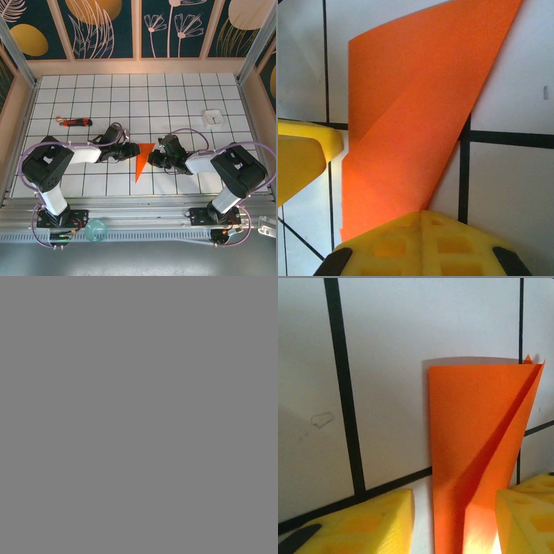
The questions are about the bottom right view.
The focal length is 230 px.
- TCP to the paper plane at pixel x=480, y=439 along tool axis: 2.9 cm.
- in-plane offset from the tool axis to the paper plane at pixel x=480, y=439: 1.4 cm right / 1.1 cm up.
